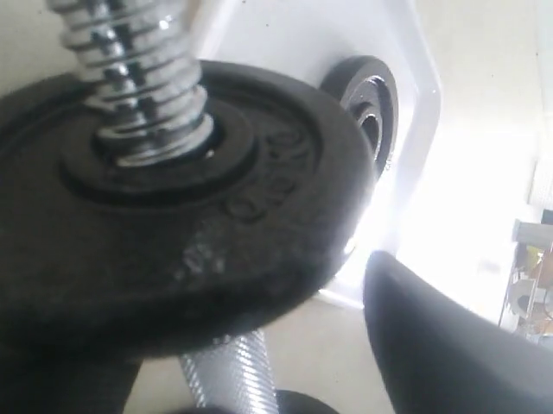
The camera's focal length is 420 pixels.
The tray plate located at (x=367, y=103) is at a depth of 9.7 inches.
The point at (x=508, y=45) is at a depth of 22.3 inches.
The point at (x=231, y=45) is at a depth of 6.7 inches.
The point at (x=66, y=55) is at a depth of 4.8 inches.
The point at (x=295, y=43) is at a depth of 8.0 inches.
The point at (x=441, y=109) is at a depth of 15.1 inches.
